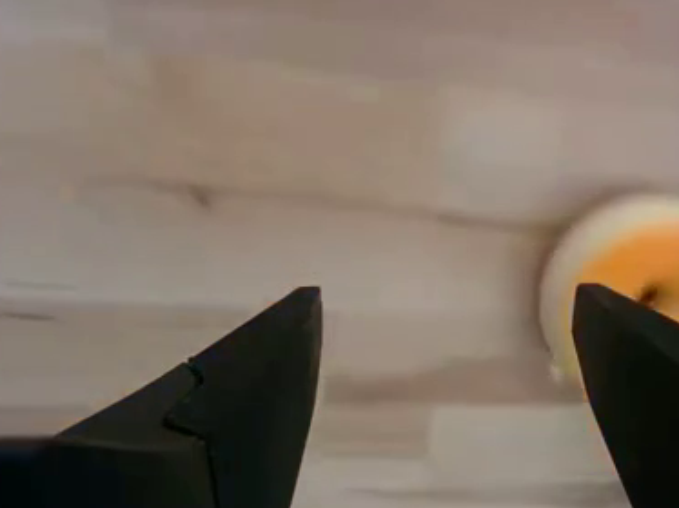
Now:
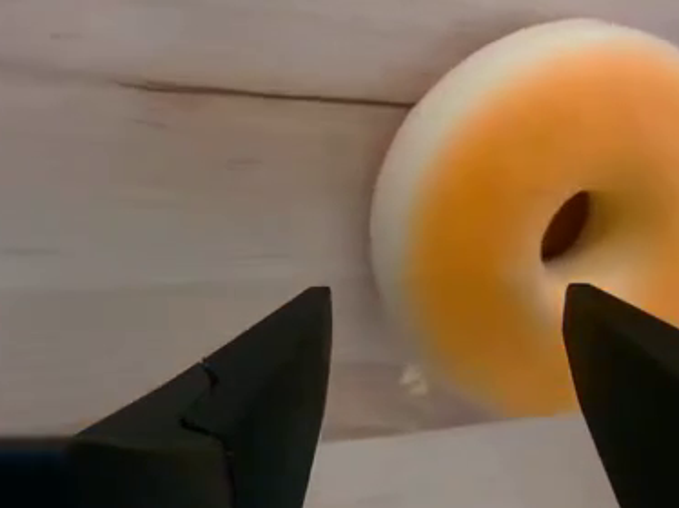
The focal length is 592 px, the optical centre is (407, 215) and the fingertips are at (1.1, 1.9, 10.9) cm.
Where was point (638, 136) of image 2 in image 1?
out of view
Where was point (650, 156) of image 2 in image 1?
out of view
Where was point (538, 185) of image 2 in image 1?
[627, 278]
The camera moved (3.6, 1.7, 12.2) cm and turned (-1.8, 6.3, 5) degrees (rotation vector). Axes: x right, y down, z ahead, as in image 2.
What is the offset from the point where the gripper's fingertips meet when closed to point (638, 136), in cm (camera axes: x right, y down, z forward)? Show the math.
Match in image 1: out of view, so can't triangulate
Depth ≈ 11.4 cm
Right of the camera = (x − centre x) × depth ÷ focal length = (638 − 407) × 11.4 ÷ 592 = 4.4 cm
Down from the camera = (y − centre y) × depth ÷ focal length = (136 − 215) × 11.4 ÷ 592 = -1.5 cm
From the fingertips = (right, down, depth) − fingertips = (4.4, -1.5, 11.4) − (1.1, 1.9, 10.9) = (3.3, -3.4, 0.5) cm
If I closed now, would that point be between the fingertips? no
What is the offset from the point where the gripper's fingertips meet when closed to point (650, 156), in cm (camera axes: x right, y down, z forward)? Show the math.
Match in image 1: out of view, so can't triangulate
Depth ≈ 11.7 cm
Right of the camera = (x − centre x) × depth ÷ focal length = (650 − 407) × 11.7 ÷ 592 = 4.8 cm
Down from the camera = (y − centre y) × depth ÷ focal length = (156 − 215) × 11.7 ÷ 592 = -1.2 cm
From the fingertips = (right, down, depth) − fingertips = (4.8, -1.2, 11.7) − (1.1, 1.9, 10.9) = (3.7, -3.1, 0.8) cm
If I closed now, would that point be between the fingertips? no
